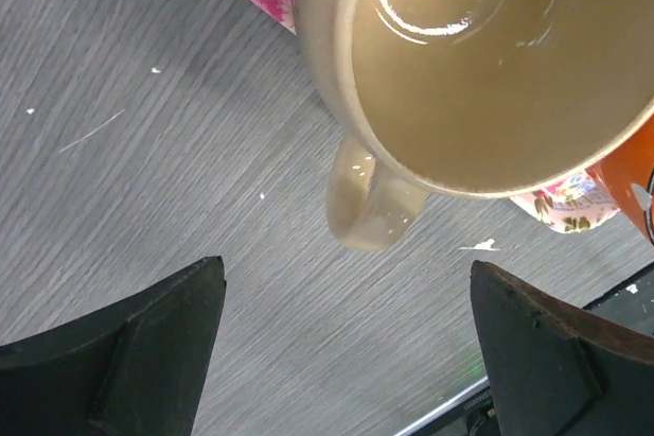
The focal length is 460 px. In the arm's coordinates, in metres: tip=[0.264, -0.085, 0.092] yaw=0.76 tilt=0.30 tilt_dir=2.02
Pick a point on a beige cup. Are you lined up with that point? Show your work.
Beige cup: pixel (495, 60)
Spot straight below the gripper: (331, 155)
Error right in the picture ≈ 0.054 m
Error up in the picture ≈ 0.054 m
Picture right, in the arm's axes = (cos(yaw), sin(yaw)) = (cos(0.76), sin(0.76)) = (0.725, 0.689)
Picture up, in the arm's axes = (-sin(yaw), cos(yaw)) = (-0.689, 0.725)
Move = error right × picture right + error up × picture up = 0.054 × (0.725, 0.689) + 0.054 × (-0.689, 0.725) = (0.002, 0.076) m
Target = tip + move = (0.264, -0.085) + (0.002, 0.076) = (0.266, -0.009) m
Length of the move = √(0.002² + 0.076²) = 0.076 m
Lined up (within 0.02 m)? 0.076 ≥ 0.02, so no
